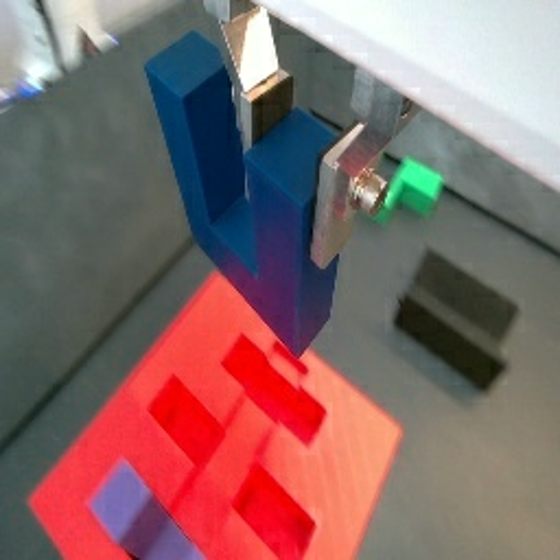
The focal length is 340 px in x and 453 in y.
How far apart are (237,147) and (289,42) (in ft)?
1.60

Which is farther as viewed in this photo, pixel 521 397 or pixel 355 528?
pixel 521 397

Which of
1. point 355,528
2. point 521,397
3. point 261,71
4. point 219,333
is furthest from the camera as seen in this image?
point 521,397

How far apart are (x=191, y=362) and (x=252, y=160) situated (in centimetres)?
23.7

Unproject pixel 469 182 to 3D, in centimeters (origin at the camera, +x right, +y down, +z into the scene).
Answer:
(31.0, -11.8, 53.7)

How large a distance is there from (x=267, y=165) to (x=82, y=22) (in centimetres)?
55.1

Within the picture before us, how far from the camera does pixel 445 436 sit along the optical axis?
1.203 ft

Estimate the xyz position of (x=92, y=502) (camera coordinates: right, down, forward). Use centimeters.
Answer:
(-12.1, 11.1, 22.8)

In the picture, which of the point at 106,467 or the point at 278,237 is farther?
the point at 106,467

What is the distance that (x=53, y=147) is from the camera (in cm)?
37.7

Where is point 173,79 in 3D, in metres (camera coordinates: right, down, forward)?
(-0.047, -0.071, 0.160)

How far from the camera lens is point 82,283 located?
0.39 meters

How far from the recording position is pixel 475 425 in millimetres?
373

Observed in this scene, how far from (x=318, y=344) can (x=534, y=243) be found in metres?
0.36

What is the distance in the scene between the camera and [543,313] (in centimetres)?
44.6

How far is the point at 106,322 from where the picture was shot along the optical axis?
40.9 cm

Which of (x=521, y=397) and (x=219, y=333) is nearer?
(x=219, y=333)

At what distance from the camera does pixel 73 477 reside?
11.26 inches

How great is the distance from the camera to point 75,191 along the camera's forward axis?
39.1cm

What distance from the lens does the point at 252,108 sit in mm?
131

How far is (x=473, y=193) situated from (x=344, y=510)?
0.44 metres

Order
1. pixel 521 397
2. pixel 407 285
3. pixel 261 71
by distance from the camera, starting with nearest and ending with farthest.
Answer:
pixel 261 71 < pixel 521 397 < pixel 407 285

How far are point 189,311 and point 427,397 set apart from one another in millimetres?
276
